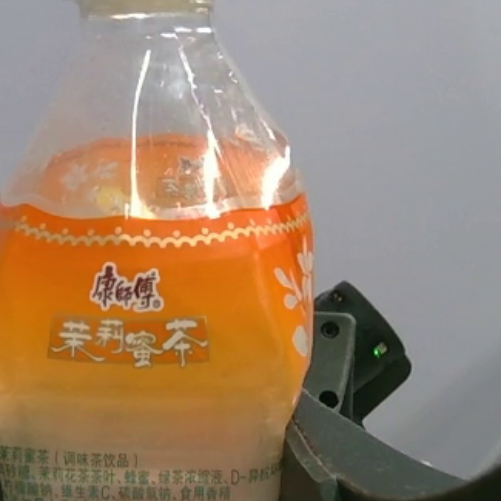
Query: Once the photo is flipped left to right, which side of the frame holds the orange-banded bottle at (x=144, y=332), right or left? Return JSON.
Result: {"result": "right"}
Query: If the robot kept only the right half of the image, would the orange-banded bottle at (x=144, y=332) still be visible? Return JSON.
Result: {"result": "no"}
